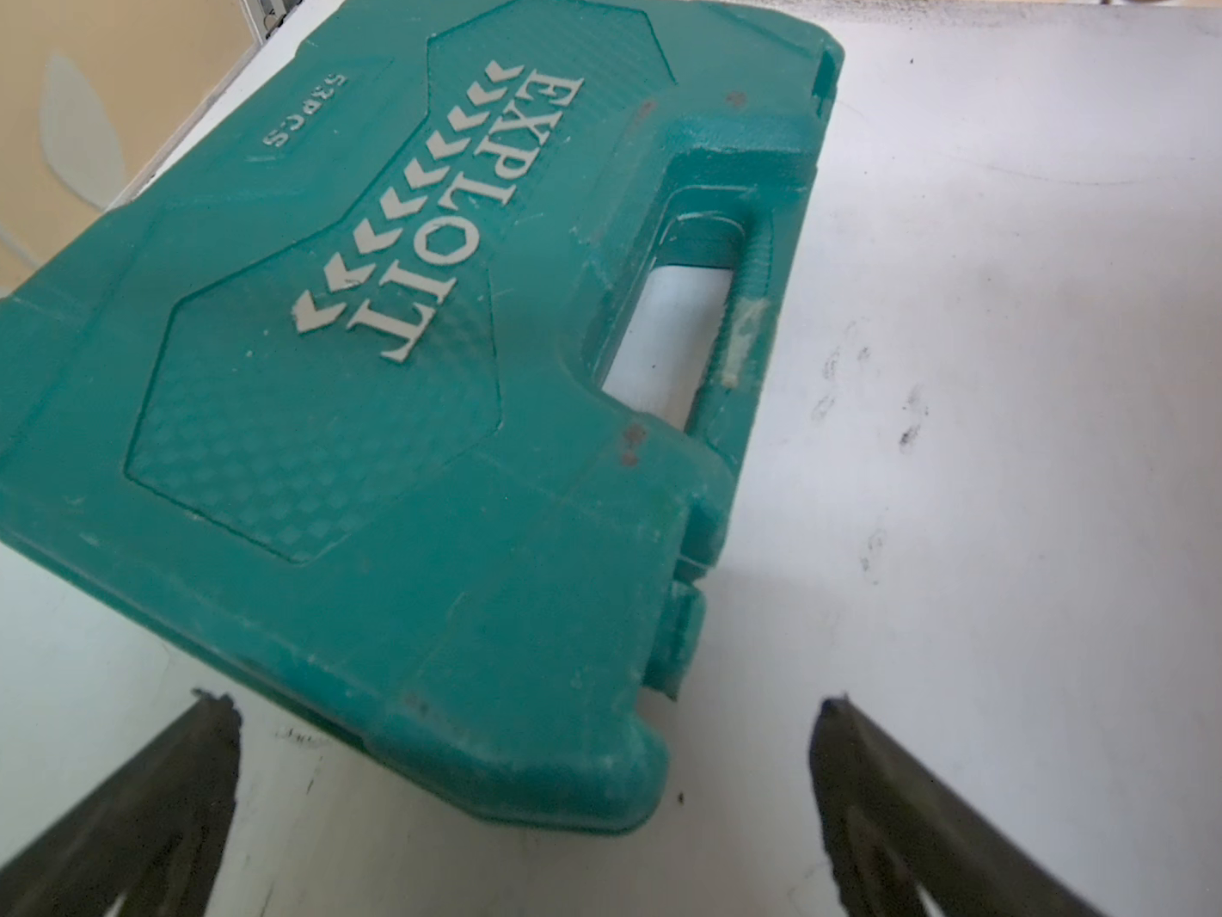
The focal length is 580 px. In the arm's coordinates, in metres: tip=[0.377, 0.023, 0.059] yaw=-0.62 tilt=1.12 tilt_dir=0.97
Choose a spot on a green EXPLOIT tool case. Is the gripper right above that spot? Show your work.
Green EXPLOIT tool case: at (371, 390)
Where the gripper would land: (526, 727)
Error right in the image: about -0.035 m
Error up in the image: about 0.063 m
Image right, in the arm's axes = (cos(yaw), sin(yaw)) = (cos(-0.62), sin(-0.62)) = (0.814, -0.581)
Image up, in the arm's axes = (-sin(yaw), cos(yaw)) = (0.581, 0.814)
Move = error right * image right + error up * image up = -0.035 * (0.814, -0.581) + 0.063 * (0.581, 0.814) = (0.008, 0.072) m
New position = tip + move = (0.377, 0.023) + (0.008, 0.072) = (0.385, 0.095) m
Length of the move = sqrt(0.008^2 + 0.072^2) = 0.072 m
Lined up (within 0.02 m)? 0.072 >= 0.02, so no
